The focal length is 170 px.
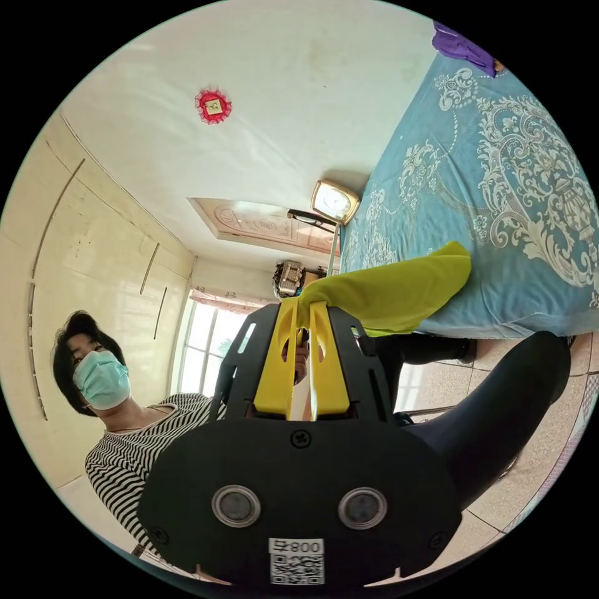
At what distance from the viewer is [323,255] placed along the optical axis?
326.7 cm

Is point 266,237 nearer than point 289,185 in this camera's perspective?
No

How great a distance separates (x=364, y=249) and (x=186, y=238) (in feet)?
12.844

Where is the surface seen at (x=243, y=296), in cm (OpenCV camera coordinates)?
(-148.2, -18.5, 429.9)

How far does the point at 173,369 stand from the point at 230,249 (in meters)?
3.777

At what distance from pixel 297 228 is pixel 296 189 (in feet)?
3.051

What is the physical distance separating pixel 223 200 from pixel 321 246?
1.784 m

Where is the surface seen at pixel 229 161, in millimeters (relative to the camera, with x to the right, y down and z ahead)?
(-701, -1382, 1282)

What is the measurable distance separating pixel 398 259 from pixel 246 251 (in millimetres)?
3381

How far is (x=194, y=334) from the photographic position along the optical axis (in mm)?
4507

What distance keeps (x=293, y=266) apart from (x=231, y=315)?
2.273 meters

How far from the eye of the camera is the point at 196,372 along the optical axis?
439.4 cm

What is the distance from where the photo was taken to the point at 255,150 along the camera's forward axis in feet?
3.761

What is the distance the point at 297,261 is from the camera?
3.585 m

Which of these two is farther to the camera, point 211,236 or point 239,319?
point 239,319

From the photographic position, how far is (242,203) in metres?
2.117

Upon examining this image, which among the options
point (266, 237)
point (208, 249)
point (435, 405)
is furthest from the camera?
point (208, 249)

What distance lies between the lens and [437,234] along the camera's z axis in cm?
44.3

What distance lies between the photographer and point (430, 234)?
47.5cm

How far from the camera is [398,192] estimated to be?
743mm

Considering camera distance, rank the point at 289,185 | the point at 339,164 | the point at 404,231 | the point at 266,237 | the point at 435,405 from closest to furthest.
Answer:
1. the point at 404,231
2. the point at 435,405
3. the point at 339,164
4. the point at 289,185
5. the point at 266,237

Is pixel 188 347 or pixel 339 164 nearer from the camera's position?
pixel 339 164

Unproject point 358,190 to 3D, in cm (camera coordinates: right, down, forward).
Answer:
(54.4, -107.8, 142.1)
